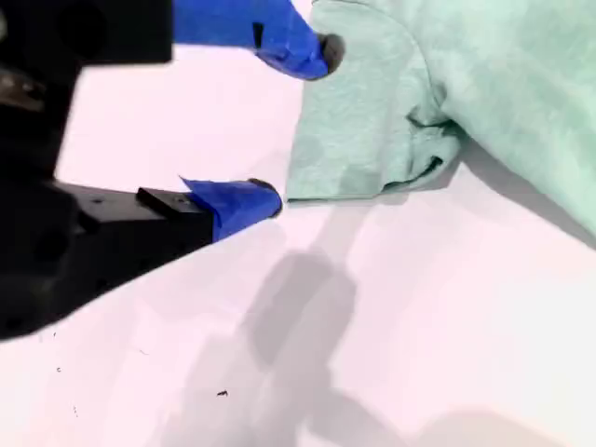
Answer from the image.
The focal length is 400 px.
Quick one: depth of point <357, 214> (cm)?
Around 14.8 cm

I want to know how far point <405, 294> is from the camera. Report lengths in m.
Around 0.125 m

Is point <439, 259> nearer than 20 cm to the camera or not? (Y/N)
Y

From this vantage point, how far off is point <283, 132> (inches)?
Around 7.6 in

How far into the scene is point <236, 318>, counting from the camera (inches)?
Around 6.6 in

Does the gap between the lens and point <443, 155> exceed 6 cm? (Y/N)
Y

